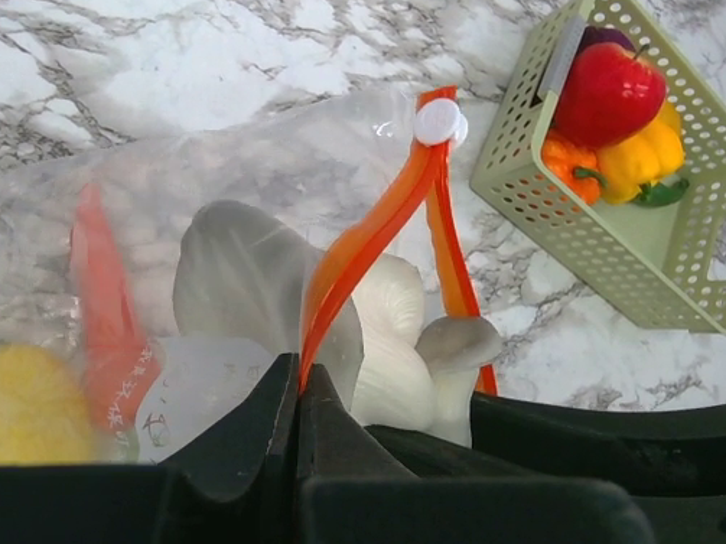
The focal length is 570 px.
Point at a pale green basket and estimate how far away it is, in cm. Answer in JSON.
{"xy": [625, 251], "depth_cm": 46.2}
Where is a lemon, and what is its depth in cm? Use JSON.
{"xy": [28, 403], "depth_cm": 28.8}
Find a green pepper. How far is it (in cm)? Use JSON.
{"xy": [654, 196], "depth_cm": 58.5}
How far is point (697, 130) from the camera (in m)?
0.571
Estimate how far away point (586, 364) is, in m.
0.547
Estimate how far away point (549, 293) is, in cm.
53.0
